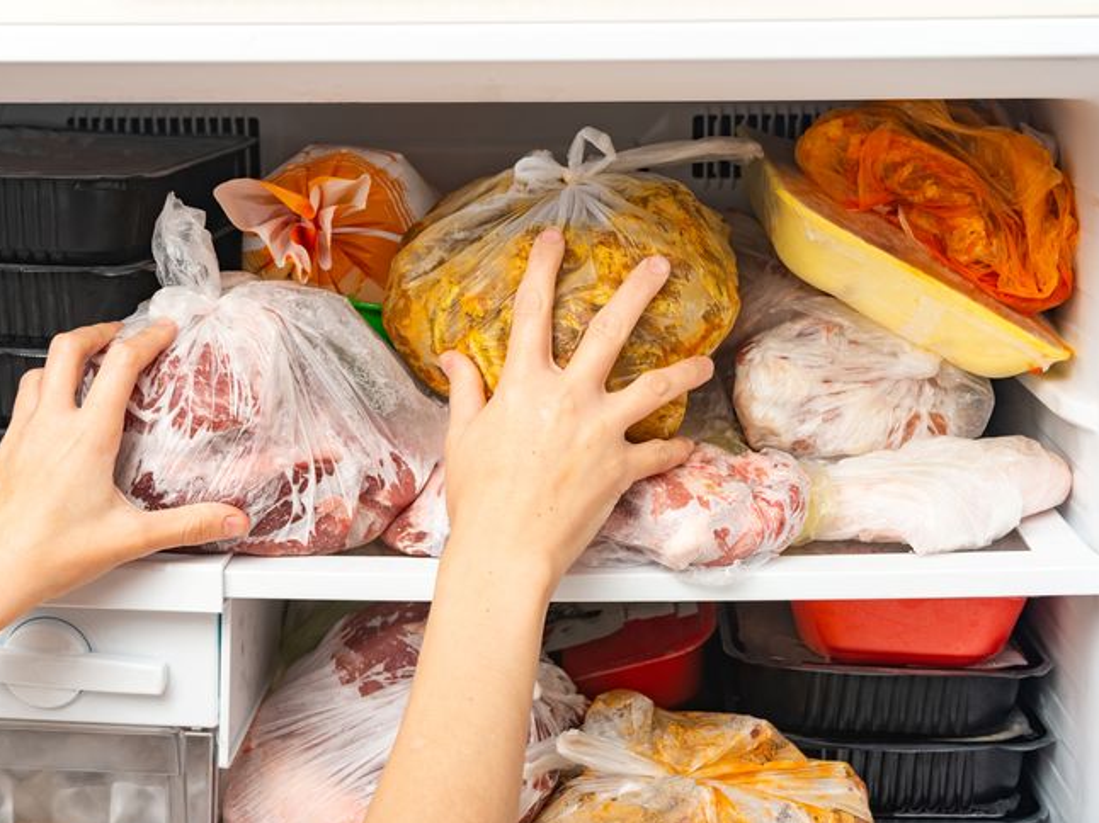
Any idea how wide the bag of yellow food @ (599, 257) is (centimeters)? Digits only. 16.1
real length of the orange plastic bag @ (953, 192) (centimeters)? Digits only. 13.9
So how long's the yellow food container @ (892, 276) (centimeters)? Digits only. 16.5
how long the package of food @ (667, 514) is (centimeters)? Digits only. 19.5
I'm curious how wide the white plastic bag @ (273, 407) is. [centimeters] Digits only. 14.9
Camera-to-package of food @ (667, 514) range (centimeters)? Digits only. 100.1
